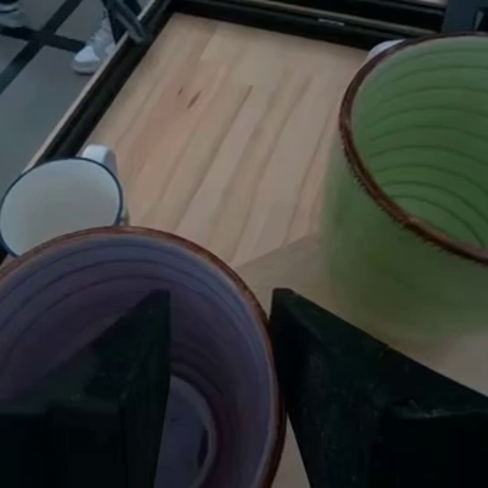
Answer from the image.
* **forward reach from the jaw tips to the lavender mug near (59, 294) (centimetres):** 2.4
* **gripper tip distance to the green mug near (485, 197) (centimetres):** 12.9
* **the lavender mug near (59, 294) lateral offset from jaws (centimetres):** 4.7 to the left
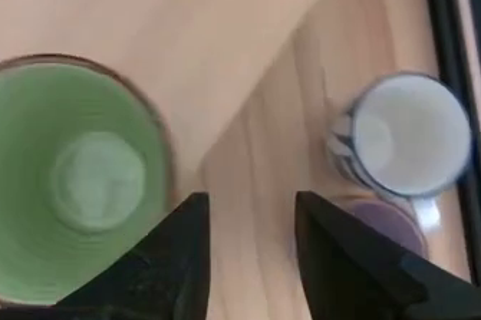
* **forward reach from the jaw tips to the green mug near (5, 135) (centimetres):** 7.3
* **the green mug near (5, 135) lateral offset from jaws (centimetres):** 9.1 to the left
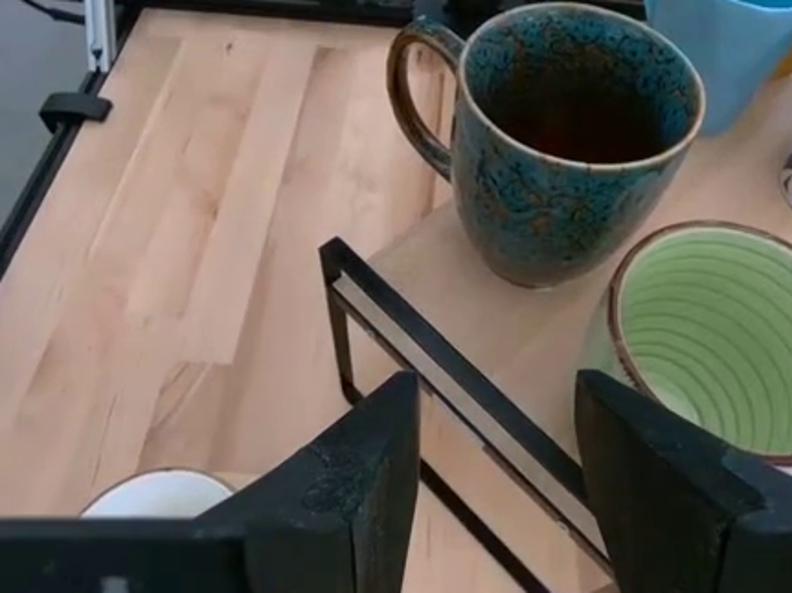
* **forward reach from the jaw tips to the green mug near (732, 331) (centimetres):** 11.5
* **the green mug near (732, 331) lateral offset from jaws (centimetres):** 10.1 to the right
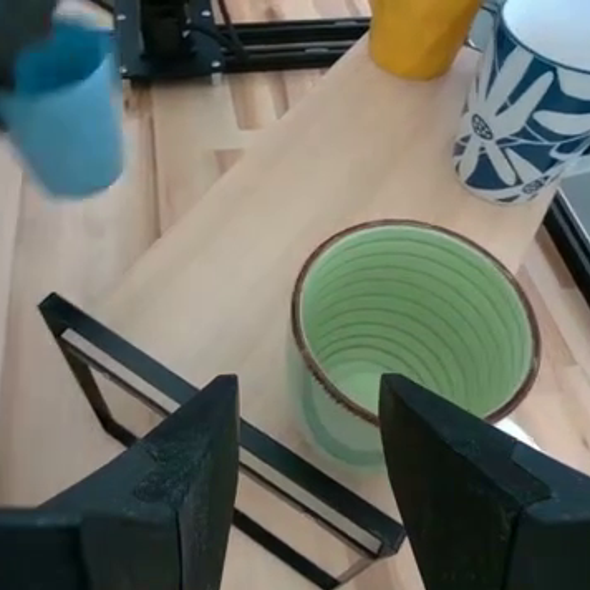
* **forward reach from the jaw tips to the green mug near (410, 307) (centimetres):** 12.5
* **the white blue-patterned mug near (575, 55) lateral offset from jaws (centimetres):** 15.4 to the right
